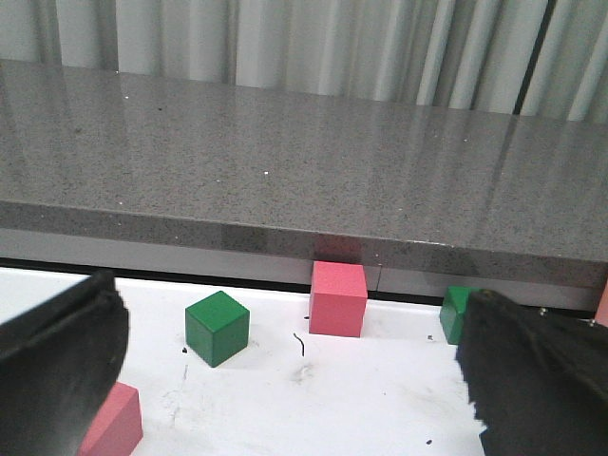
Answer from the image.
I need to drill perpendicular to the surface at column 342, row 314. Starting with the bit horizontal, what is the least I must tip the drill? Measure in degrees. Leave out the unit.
2
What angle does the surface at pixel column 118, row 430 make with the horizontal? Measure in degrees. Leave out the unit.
90
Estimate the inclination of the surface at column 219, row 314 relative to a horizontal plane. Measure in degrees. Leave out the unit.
1
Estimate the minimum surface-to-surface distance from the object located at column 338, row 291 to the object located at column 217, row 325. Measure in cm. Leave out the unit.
7
